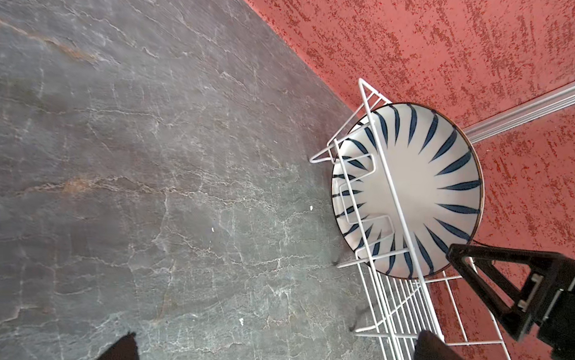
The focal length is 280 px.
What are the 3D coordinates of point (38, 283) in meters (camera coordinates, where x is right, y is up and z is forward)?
(-0.141, -0.055, 0.151)

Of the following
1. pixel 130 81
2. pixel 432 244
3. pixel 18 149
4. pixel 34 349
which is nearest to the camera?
pixel 34 349

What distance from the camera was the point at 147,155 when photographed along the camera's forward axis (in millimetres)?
228

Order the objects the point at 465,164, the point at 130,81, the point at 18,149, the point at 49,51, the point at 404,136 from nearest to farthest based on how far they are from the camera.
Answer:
the point at 18,149 → the point at 49,51 → the point at 130,81 → the point at 465,164 → the point at 404,136

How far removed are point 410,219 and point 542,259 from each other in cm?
13.6

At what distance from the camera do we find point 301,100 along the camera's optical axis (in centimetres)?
47.2

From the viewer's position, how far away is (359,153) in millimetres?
400

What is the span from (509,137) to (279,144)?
0.663 m

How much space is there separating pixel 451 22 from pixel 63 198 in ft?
1.997

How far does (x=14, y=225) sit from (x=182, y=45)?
22.3 centimetres

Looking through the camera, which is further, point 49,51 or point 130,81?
point 130,81

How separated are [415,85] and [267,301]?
1.833 feet

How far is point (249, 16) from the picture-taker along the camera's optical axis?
43.0cm

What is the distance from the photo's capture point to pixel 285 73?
0.458m

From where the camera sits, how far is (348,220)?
42.1 centimetres

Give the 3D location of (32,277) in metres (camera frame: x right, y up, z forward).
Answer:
(-0.143, -0.051, 0.150)

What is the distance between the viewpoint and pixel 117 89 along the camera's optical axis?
0.226 metres

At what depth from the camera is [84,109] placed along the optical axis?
201mm

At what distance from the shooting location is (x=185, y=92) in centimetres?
28.2

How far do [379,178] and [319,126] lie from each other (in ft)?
0.505

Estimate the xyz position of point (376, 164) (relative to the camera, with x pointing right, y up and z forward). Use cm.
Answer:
(12.0, 1.9, 38.6)

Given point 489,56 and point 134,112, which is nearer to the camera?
point 134,112

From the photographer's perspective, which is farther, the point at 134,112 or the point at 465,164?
the point at 465,164
